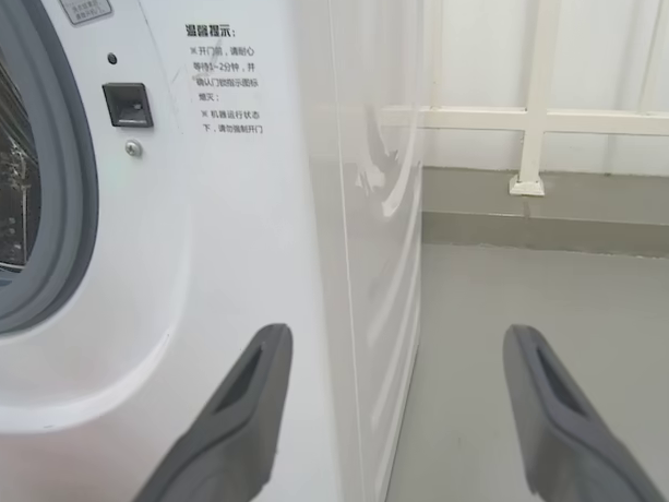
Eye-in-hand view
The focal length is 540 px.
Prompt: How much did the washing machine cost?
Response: The photo doesn't show a price, so I can't tell what it cost.

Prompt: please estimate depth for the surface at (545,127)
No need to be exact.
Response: around 106 centimeters

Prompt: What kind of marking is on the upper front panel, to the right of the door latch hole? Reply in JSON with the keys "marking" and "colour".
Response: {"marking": "printed Chinese text", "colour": "black"}

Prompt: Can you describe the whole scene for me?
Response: A white front-loading machine with its round opening partly in view stands on the left, beside a smooth grey floor. Behind the floor is a low raised edge with pale railings above it. Two grey gripper fingers reach in from the bottom of the picture.

